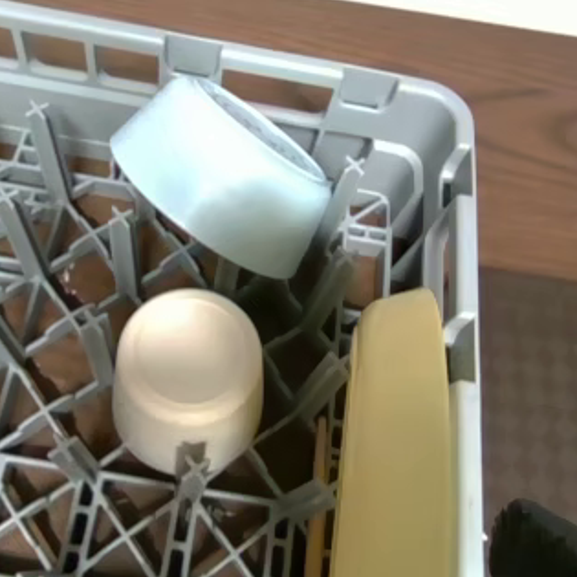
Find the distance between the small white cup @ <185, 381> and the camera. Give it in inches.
9.0 in
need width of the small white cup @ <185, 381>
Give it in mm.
58 mm
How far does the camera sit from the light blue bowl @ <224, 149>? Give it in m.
0.254 m
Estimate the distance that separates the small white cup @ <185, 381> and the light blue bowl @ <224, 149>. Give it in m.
0.101 m
